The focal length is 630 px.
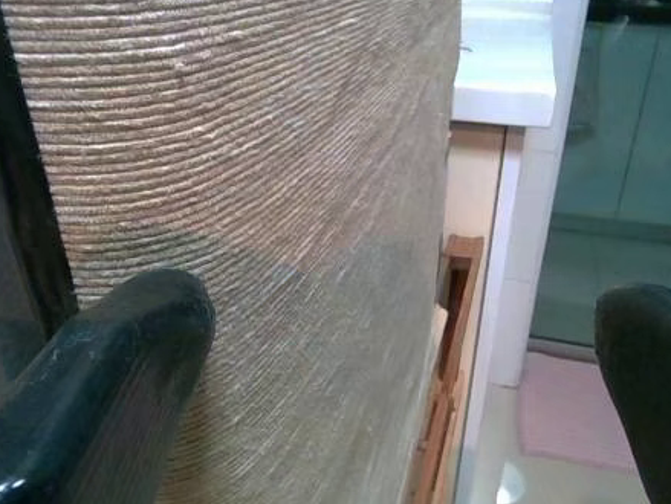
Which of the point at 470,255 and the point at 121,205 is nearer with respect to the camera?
the point at 121,205

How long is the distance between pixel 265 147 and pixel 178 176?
0.072 feet

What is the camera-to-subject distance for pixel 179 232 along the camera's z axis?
0.102 meters

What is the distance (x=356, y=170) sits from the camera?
169 millimetres

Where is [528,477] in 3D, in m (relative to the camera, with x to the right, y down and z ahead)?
(0.345, 0.408, 1.102)

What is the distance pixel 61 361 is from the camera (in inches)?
2.68

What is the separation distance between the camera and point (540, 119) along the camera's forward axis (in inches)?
22.68

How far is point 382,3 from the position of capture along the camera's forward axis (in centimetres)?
17.5

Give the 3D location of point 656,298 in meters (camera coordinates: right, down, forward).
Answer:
(0.047, 0.007, 0.089)

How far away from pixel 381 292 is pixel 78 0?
152mm

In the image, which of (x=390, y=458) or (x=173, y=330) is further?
(x=390, y=458)

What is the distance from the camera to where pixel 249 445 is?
0.434 ft

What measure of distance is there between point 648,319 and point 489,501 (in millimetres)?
1083

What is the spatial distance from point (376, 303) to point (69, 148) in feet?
0.449

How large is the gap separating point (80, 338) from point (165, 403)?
0.018 m

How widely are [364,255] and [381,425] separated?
0.312 ft

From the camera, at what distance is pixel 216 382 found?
11.6 cm

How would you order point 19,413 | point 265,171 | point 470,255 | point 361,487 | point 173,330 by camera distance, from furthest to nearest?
point 470,255 → point 361,487 → point 265,171 → point 173,330 → point 19,413

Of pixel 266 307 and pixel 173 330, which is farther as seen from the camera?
pixel 266 307

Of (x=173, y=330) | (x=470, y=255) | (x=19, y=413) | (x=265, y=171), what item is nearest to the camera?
(x=19, y=413)

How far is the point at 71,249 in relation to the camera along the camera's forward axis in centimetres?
10.2

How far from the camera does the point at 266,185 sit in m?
0.120

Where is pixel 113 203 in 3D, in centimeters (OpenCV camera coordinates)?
(-3.6, -0.7, 9.9)
